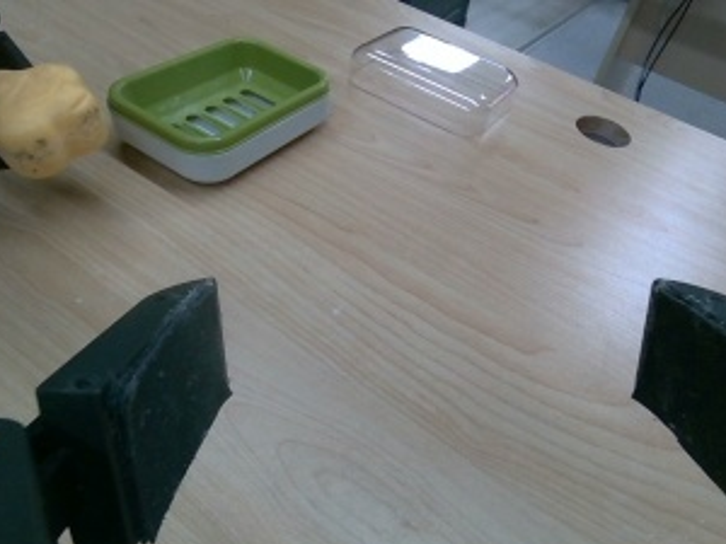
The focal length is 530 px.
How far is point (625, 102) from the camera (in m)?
0.502
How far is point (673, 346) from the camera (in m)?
0.089
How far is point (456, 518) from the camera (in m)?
0.216
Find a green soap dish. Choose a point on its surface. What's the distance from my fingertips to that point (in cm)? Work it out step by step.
Where the fingertips would meet: at (444, 320), depth ≈ 11.2 cm
Green soap dish: at (214, 107), depth ≈ 36.8 cm
Ahead = object depth − fingertip depth = 36.8 − 11.2 = 25.6 cm
Right of the fingertips ≈ -14.2 cm
Down from the fingertips ≈ -13.5 cm
Distance = √(ahead² + right² + down²) = √(25.6² + (-14.2)² + (-13.5)²) = 32.2 cm
